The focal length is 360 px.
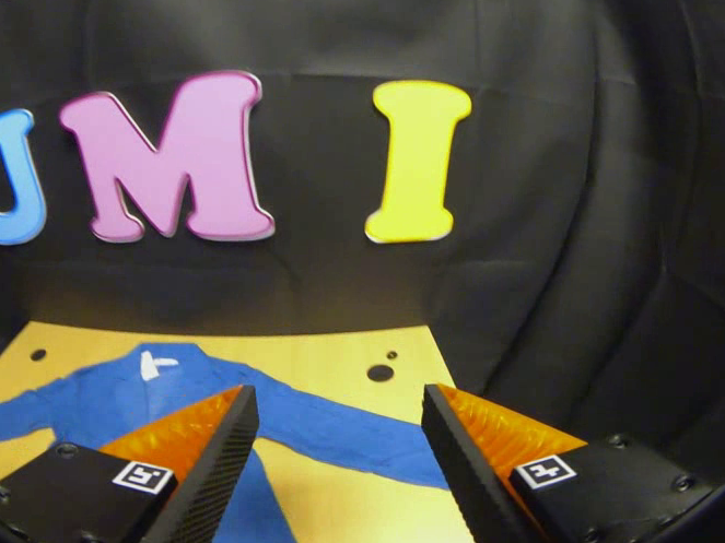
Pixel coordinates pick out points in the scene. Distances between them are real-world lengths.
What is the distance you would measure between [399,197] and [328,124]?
18.4 cm

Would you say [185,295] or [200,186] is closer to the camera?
[200,186]

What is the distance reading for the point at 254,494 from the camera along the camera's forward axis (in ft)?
1.34

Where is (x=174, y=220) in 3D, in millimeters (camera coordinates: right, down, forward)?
(-315, -93, 523)

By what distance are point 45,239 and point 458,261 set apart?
868mm

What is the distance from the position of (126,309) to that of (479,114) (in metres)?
0.85

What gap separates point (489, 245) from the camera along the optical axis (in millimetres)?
682

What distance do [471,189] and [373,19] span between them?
1.203 ft

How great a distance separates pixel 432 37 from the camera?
0.41 metres

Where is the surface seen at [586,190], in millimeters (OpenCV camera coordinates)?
(496, -183, 635)

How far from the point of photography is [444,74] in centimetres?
45.2

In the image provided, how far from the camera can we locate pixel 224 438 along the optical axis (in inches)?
4.02

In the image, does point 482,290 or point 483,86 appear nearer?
point 483,86

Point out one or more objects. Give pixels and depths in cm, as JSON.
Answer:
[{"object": "blue jacket", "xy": [150, 390], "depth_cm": 57.8}, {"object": "desk", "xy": [337, 361], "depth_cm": 71.6}]

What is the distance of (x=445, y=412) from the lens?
0.409 feet

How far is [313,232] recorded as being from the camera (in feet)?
1.94

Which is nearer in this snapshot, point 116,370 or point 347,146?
point 347,146

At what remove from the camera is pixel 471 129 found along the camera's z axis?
51.9cm
